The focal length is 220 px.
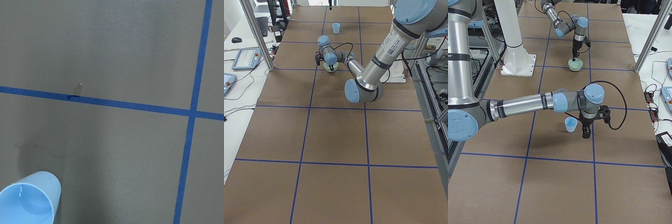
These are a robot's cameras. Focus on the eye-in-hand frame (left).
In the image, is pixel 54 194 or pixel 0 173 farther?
pixel 0 173

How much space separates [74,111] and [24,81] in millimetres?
91

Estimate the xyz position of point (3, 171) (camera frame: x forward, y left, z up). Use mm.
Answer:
(334, 172, -95)

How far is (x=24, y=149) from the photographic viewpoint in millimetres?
332

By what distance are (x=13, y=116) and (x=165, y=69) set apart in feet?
0.803

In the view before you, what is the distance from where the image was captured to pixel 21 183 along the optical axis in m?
0.254

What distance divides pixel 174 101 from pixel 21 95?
0.770 feet

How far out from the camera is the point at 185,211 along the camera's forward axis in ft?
1.110

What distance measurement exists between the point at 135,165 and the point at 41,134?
153 millimetres

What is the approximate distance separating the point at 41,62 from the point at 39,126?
9.9cm

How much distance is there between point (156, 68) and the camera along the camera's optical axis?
328 millimetres

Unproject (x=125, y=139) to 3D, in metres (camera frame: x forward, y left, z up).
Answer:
(0.332, -0.020, -0.043)

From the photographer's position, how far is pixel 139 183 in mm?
336

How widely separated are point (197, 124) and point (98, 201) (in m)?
0.192

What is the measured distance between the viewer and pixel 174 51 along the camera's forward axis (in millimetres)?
327

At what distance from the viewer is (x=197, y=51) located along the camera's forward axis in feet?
1.072

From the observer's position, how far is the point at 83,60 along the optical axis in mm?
327

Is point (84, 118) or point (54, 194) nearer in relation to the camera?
point (54, 194)

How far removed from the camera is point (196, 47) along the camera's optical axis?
1.071ft

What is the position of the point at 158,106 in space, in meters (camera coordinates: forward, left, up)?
(0.330, -0.070, 0.009)

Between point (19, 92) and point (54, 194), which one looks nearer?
point (54, 194)
